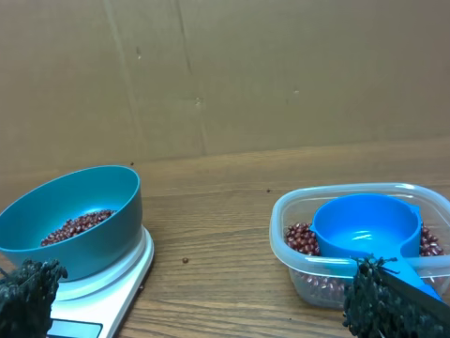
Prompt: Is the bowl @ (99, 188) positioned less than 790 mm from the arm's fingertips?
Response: yes

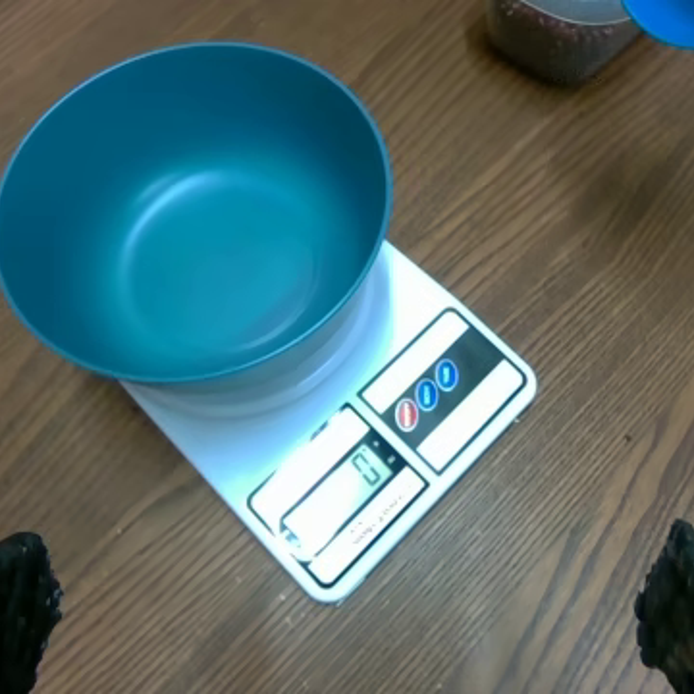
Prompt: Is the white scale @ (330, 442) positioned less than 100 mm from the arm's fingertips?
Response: no

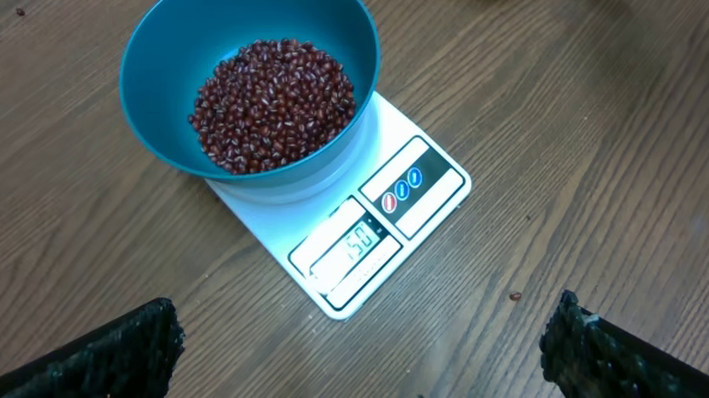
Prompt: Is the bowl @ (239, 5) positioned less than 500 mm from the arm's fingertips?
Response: yes

